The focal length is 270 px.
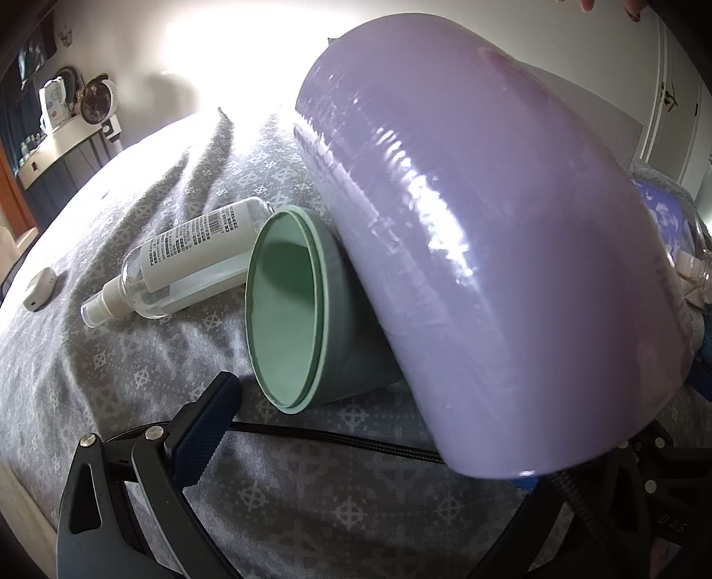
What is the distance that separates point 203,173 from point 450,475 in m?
0.344

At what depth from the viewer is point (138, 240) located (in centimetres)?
20.0

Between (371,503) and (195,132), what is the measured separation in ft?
1.827

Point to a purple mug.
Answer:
[480, 249]

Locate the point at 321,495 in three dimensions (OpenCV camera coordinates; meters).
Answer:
(-0.013, 0.088, 0.101)

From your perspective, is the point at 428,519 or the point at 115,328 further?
the point at 115,328

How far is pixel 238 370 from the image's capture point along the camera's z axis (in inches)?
5.44

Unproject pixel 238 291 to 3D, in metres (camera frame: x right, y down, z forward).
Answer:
(-0.070, -0.005, 0.167)

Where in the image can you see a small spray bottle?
(178,263)

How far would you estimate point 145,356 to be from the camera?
0.140 metres

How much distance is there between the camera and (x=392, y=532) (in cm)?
8.9

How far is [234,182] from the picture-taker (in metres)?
0.246

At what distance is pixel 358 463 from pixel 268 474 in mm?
43

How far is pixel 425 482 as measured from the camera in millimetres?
102

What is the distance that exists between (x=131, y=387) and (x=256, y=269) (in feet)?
0.378

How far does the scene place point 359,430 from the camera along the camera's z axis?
12.0 cm

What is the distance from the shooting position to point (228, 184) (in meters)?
0.244

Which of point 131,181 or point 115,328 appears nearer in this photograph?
point 115,328

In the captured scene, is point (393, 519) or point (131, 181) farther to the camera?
point (131, 181)

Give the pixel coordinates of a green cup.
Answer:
[307,311]
